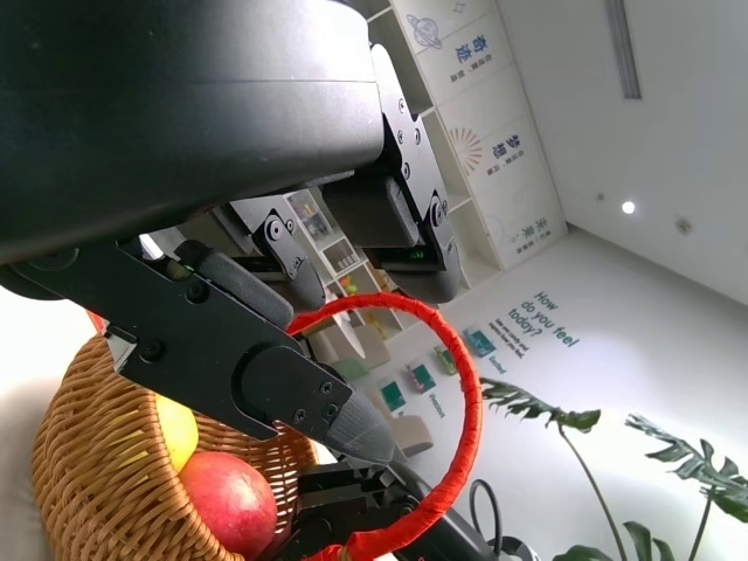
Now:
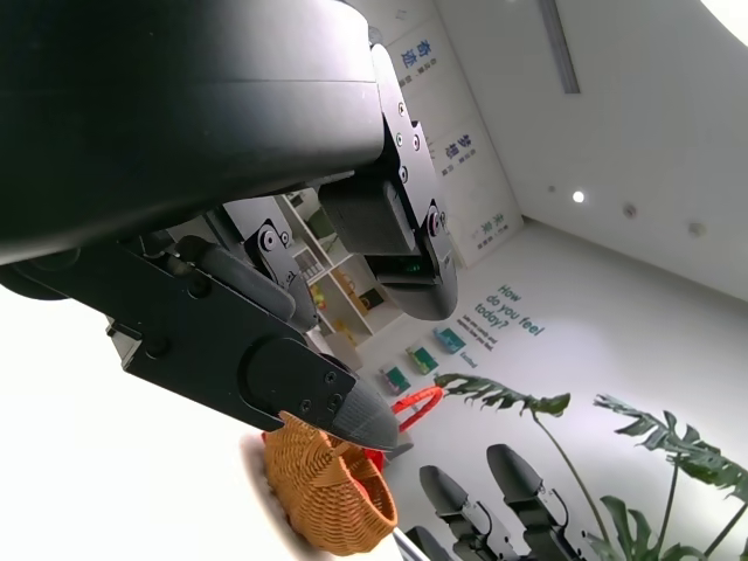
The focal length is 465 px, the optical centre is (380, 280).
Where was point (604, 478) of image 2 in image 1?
[629, 502]
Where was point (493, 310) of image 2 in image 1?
[527, 316]
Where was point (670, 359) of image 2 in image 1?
[712, 385]
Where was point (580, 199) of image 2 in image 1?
[630, 210]
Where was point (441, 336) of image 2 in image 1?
[471, 337]
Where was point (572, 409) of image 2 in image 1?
[601, 426]
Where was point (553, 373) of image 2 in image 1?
[584, 387]
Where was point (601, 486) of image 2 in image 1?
[625, 511]
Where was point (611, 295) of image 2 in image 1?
[654, 312]
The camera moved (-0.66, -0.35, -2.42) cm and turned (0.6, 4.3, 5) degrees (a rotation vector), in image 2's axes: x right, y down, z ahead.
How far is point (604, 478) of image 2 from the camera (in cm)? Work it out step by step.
In image 1: (629, 502)
Lens distortion: small
Without the rotation = (629, 502) rotated by (-0.6, -4.3, -5) degrees = (605, 479)
Parallax in x = 605 - 604 = 1 px, too small to triangulate
Depth ≈ 250.1 cm
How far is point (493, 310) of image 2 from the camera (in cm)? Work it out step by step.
In image 1: (527, 316)
Lens distortion: small
Without the rotation = (527, 316) rotated by (-0.6, -4.3, -5) degrees = (492, 309)
Parallax in x = 492 - 493 = -1 px, too small to triangulate
Depth ≈ 375.0 cm
